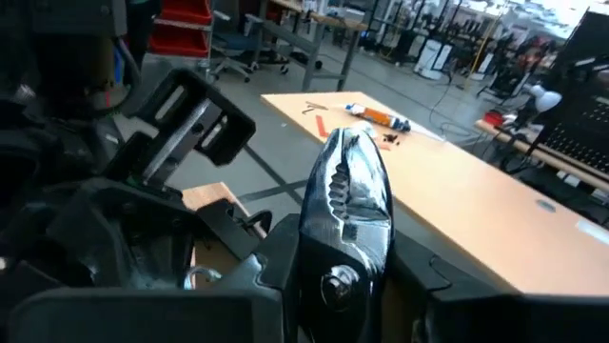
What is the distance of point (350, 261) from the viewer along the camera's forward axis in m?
0.074

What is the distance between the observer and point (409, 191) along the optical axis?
39.53 inches

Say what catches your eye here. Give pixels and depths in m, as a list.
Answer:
- pliers [351,214]: 0.083 m

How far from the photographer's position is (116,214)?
0.462 ft

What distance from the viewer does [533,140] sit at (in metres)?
1.821

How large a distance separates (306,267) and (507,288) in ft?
2.911

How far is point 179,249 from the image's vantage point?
0.155 m

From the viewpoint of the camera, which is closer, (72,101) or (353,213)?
(353,213)

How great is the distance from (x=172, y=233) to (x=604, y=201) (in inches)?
90.59

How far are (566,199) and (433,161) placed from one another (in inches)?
43.52

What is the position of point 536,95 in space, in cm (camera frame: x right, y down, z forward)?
(142.6, -47.5, 187.6)

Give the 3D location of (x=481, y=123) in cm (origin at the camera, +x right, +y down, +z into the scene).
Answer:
(116.4, -32.6, 202.3)

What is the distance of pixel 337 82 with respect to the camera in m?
3.580

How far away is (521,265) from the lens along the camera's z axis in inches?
32.41

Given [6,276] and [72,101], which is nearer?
[6,276]

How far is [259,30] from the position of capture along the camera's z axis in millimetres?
3561

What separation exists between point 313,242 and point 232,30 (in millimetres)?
3892

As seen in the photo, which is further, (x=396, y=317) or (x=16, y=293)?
(x=16, y=293)
